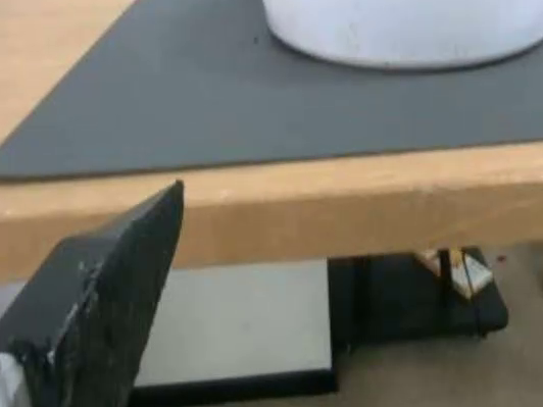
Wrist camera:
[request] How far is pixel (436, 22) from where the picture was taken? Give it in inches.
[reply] Maybe 9.5in.
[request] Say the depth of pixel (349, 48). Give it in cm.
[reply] That's 26.1cm.
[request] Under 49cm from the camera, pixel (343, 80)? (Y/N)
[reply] Y
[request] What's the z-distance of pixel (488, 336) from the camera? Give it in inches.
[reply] It's roughly 47.8in from the lens.
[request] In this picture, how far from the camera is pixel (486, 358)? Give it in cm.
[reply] Estimated at 116.3cm.
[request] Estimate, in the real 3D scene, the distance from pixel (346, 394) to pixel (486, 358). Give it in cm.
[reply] Somewhere around 35.5cm.
